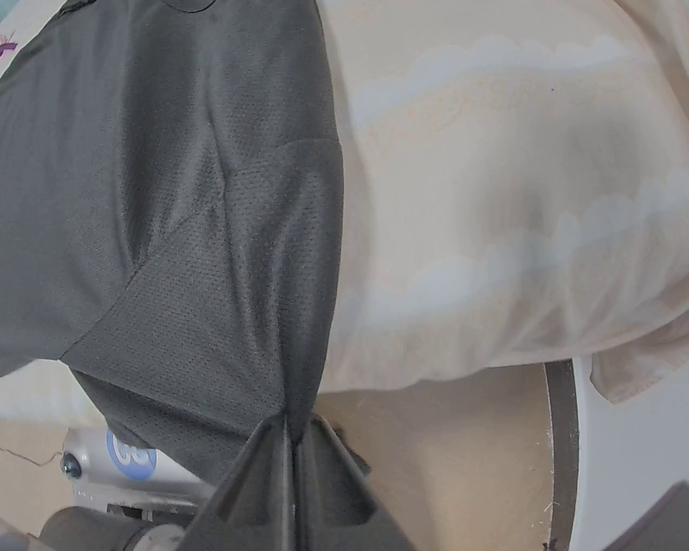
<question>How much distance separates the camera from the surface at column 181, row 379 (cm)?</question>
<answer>10.2 cm.</answer>
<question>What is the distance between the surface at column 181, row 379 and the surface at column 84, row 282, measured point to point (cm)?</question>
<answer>7.6 cm.</answer>
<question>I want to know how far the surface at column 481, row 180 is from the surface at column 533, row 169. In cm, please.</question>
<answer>2.3 cm.</answer>
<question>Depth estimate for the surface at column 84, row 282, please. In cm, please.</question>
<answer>10.5 cm.</answer>
